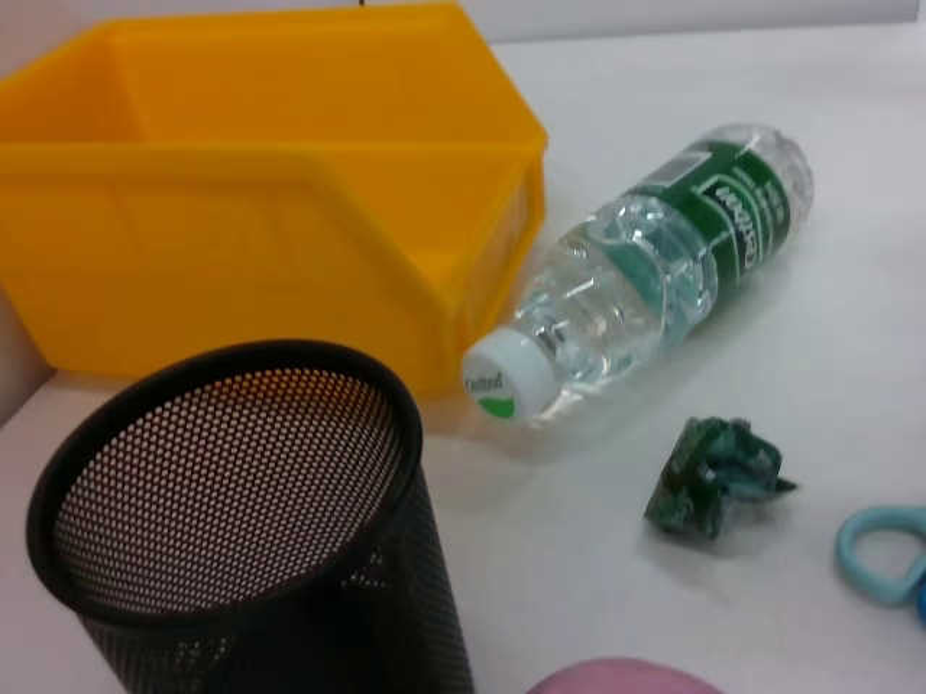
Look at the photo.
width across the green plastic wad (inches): 1
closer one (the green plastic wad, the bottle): green plastic wad
